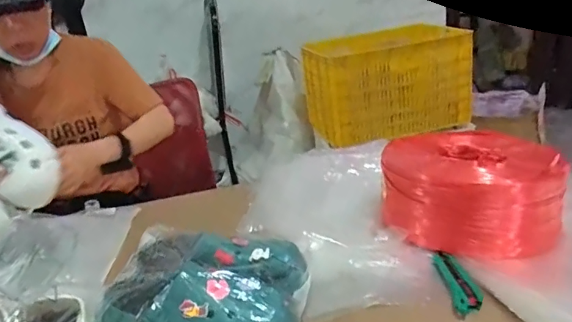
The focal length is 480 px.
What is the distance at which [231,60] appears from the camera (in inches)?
97.67

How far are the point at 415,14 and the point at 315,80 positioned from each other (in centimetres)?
93.2

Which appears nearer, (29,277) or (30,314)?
(30,314)

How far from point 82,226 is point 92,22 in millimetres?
1649

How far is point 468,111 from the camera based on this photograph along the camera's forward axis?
6.049ft

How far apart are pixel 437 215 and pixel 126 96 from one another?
28.55 inches

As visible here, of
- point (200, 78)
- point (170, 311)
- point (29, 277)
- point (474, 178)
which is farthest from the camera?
point (200, 78)

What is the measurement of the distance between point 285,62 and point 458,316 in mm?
1681

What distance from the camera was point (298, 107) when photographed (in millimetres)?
2219

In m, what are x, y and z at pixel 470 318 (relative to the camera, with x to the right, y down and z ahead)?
(0.235, 0.200, 0.609)

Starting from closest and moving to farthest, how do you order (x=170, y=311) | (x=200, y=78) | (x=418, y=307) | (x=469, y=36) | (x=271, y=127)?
(x=170, y=311) < (x=418, y=307) < (x=469, y=36) < (x=271, y=127) < (x=200, y=78)

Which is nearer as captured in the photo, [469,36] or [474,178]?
[474,178]

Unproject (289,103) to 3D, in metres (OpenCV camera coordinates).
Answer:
(0.018, -0.261, 2.185)

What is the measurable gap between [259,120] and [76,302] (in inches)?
78.74

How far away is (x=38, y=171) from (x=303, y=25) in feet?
6.382

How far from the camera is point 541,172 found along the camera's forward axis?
0.696 m

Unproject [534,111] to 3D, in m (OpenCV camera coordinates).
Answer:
(0.977, -0.196, 1.881)

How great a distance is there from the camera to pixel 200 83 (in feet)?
8.084

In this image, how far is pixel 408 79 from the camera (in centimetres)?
179.4

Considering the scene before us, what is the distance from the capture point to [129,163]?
104.1 cm

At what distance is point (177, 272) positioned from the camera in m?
0.576

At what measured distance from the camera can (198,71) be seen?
243.6cm

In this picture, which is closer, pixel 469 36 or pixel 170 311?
pixel 170 311
